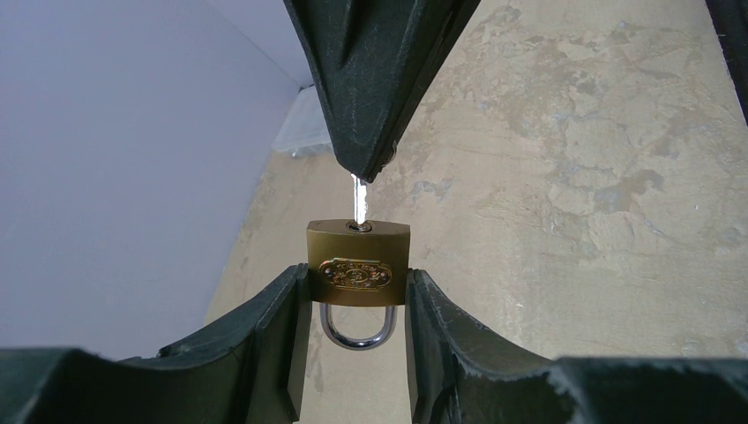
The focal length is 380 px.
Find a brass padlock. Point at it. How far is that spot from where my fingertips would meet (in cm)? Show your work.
Where the fingertips would meet: pixel (359, 277), depth ≈ 14.8 cm
Brass padlock: pixel (356, 252), depth ≈ 13.1 cm
Ahead = object depth − fingertip depth = 13.1 − 14.8 = -1.7 cm
Right of the fingertips ≈ 0.0 cm
Down from the fingertips ≈ -1.2 cm
Distance = √(ahead² + right² + down²) = √((-1.7)² + 0.0² + (-1.2)²) = 2.1 cm
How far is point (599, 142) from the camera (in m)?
0.324
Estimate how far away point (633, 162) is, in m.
0.297
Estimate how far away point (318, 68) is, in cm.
12.3
